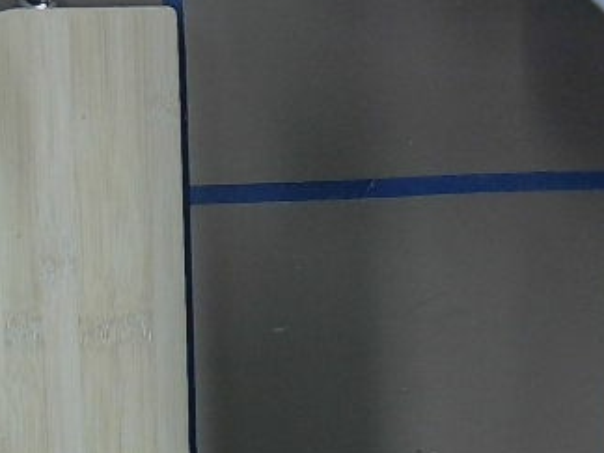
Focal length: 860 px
Input: Give me the depth of point (41, 207).
Output: 42.3 cm.
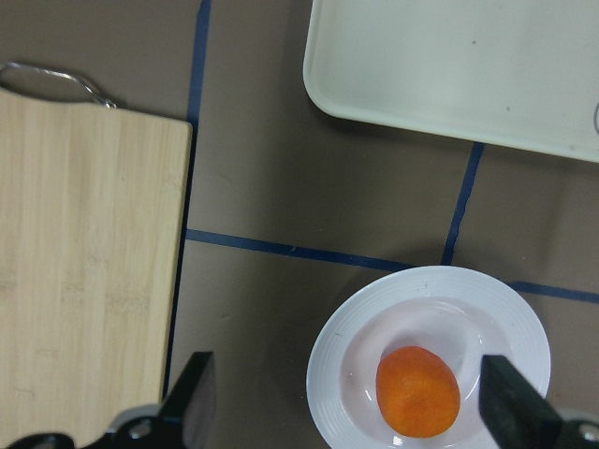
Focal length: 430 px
Input: Give me the depth of point (427, 117).
Output: 39.6 cm.
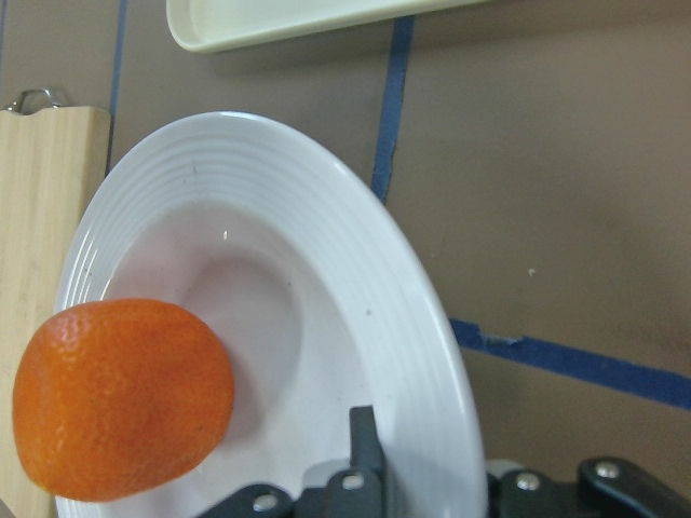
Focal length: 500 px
Input: Give me the depth of point (333, 372).
Output: 16.4 cm.
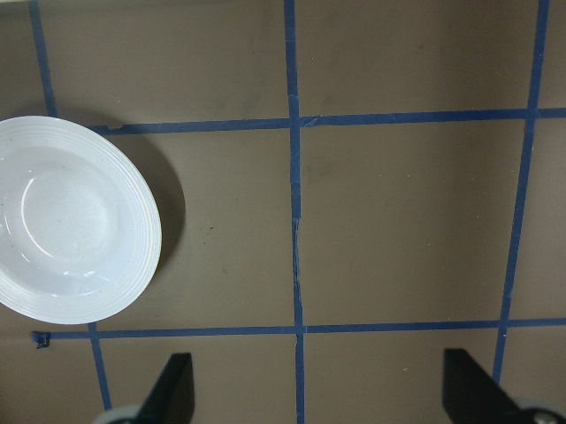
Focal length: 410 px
Input: Give me the depth of point (21, 71).
Output: 40.3 cm.
